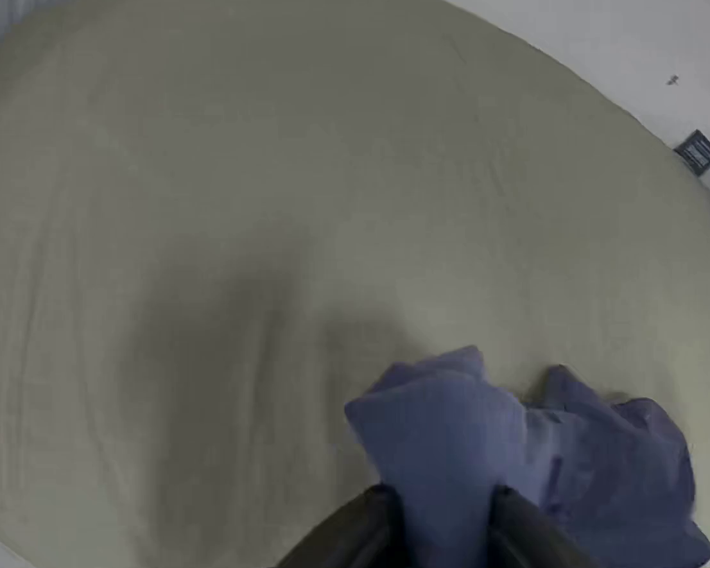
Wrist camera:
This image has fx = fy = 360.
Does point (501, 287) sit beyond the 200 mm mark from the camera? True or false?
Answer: true
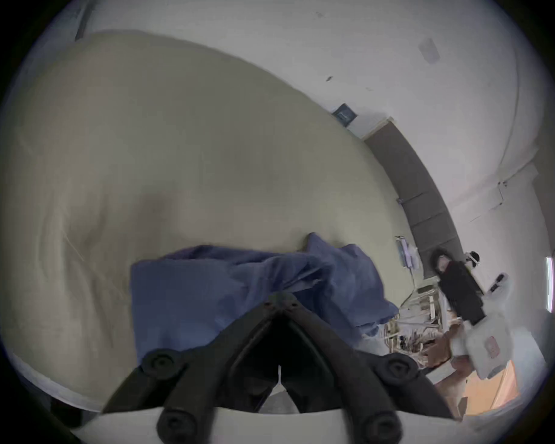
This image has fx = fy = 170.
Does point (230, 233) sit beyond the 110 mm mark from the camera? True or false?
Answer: true
